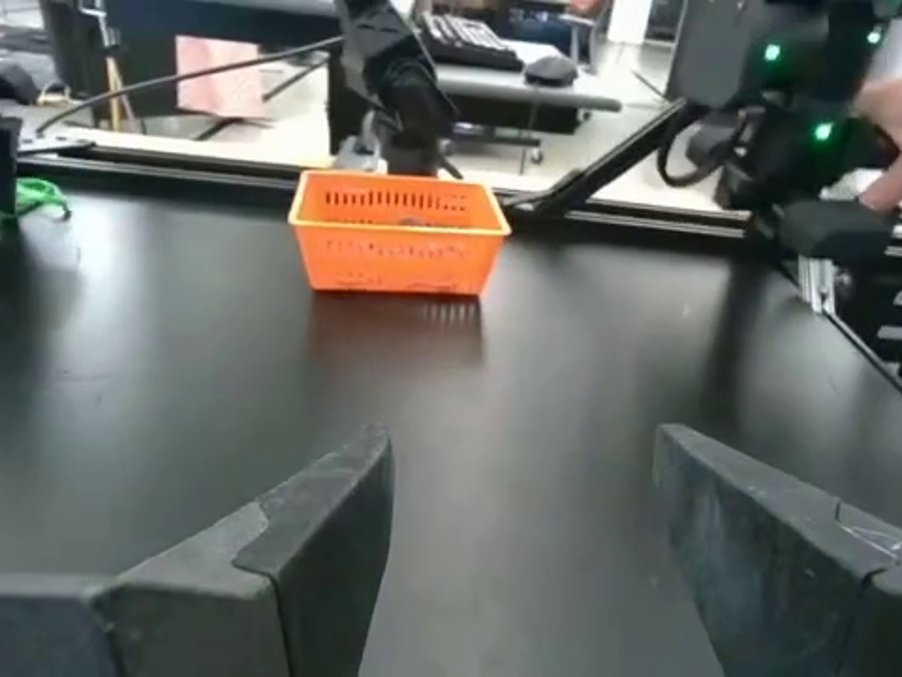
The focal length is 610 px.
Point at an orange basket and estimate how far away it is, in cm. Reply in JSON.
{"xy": [399, 234], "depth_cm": 41.4}
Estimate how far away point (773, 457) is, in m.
0.34
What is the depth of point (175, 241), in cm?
48.2
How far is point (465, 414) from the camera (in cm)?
34.1
